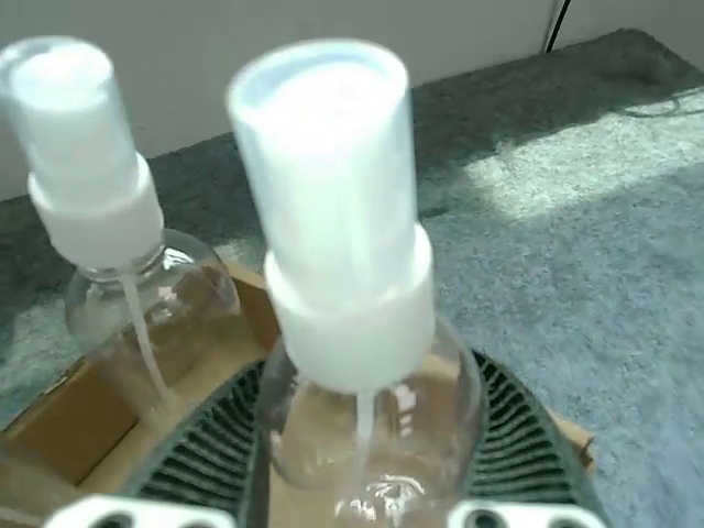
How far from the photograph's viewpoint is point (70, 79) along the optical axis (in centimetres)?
8.0

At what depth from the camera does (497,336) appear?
0.215 m

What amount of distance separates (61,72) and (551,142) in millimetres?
281

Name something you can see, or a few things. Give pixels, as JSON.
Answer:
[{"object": "clear plastic bottle", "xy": [342, 298]}]

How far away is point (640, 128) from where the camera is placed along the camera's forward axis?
307 mm

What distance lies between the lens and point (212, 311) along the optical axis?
0.429ft

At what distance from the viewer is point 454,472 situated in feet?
0.292

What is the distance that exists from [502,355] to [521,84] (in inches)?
8.87

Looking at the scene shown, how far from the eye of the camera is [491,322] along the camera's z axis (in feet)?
0.721

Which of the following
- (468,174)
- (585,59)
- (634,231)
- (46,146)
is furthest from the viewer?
(585,59)

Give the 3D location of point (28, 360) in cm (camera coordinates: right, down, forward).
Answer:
(-15.0, 4.3, 22.2)

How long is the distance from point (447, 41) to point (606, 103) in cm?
11.4

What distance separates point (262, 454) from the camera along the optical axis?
91mm

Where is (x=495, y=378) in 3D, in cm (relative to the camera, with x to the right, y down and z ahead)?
(2.8, 2.4, 10.4)

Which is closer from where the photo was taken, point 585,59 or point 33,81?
point 33,81

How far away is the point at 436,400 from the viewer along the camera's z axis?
8.7 cm

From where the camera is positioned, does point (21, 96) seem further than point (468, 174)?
No

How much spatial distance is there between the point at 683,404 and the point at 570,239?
3.63 inches
